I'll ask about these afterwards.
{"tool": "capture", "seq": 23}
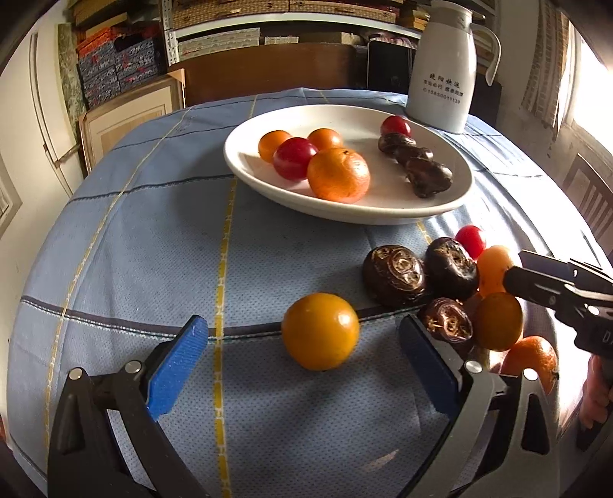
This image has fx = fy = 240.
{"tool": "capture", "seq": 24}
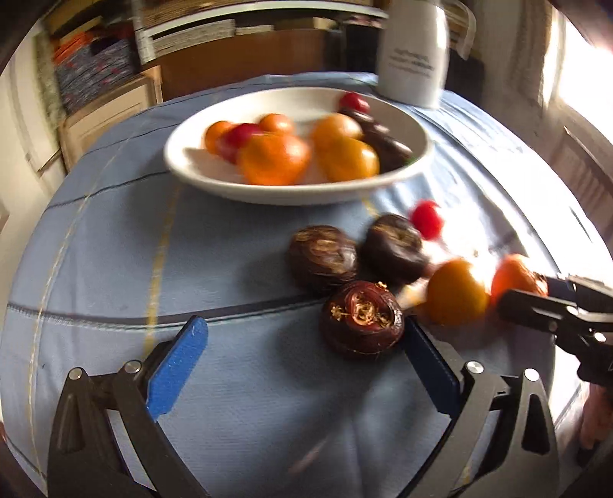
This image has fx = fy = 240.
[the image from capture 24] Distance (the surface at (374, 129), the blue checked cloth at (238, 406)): 22.4 cm
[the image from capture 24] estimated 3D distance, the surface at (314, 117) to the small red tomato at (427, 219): 20.9 cm
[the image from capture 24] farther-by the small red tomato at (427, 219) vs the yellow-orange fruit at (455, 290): 3.9 cm
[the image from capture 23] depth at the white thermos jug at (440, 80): 29.4 cm
